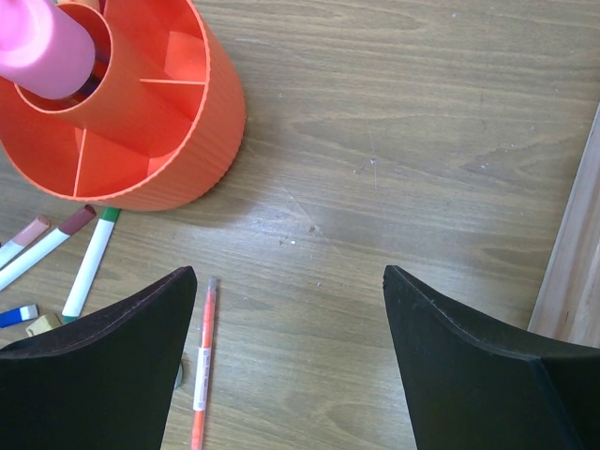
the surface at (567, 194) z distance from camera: 260 mm
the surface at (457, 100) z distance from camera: 277 mm
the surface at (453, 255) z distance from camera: 269 mm
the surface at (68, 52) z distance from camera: 174 mm
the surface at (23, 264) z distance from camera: 320 mm
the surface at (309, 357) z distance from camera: 281 mm
